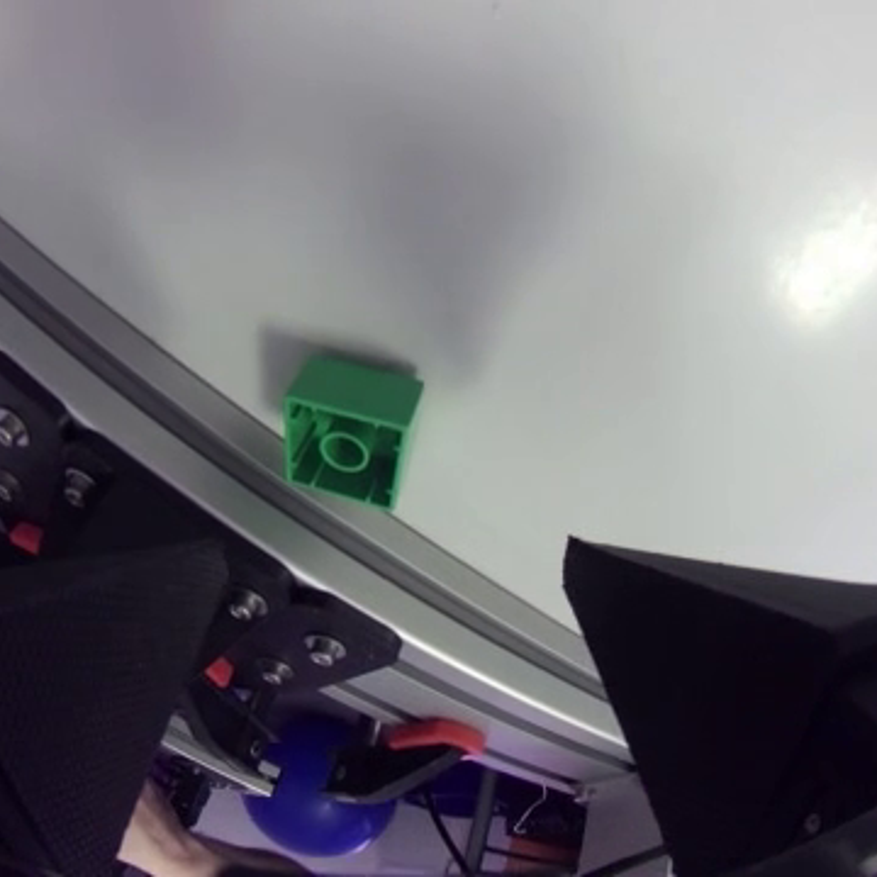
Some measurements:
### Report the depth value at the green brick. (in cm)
13.9 cm

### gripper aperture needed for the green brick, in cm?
3.3 cm

